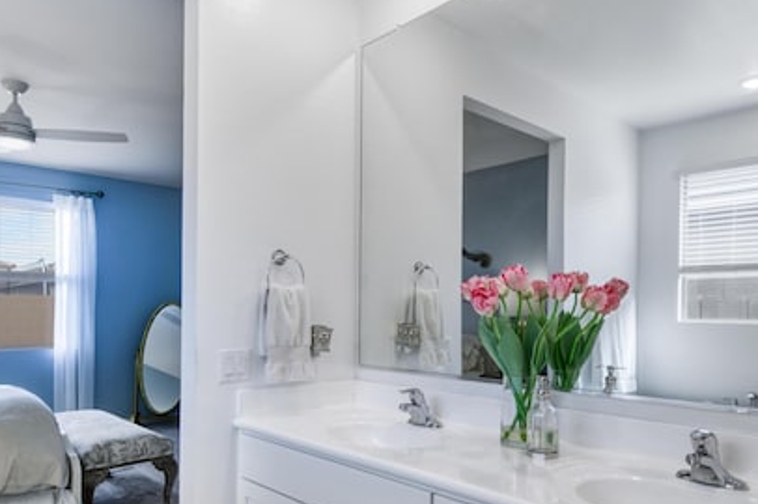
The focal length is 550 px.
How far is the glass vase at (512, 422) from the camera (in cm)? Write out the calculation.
Edges: (508, 381), (503, 445)
Physical size ≈ 17.6 cm
Size in the image = √((508 - 503)² + (445 - 381)²) = 64 px
Depth = focal length · physical size / size in the image = 550 · 17.6 / 64 = 151.2 cm
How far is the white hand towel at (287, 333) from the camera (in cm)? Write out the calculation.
Edges: (281, 283), (288, 382)
Physical size ≈ 35.0 cm
Size in the image = √((288 - 281)² + (382 - 283)²) = 99 px
Depth = focal length · physical size / size in the image = 550 · 35.0 / 99 = 194.4 cm
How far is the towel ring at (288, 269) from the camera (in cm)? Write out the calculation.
Edges: (265, 276), (305, 276)
Physical size ≈ 14.6 cm
Size in the image = 305 - 265 = 40 px
Depth = focal length · physical size / size in the image = 550 · 14.6 / 40 = 200.8 cm
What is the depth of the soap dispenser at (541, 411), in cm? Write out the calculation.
Edges: (543, 374), (543, 456)
Physical size ≈ 21.2 cm
Size in the image = 456 - 374 = 82 px
Depth = focal length · physical size / size in the image = 550 · 21.2 / 82 = 142.2 cm
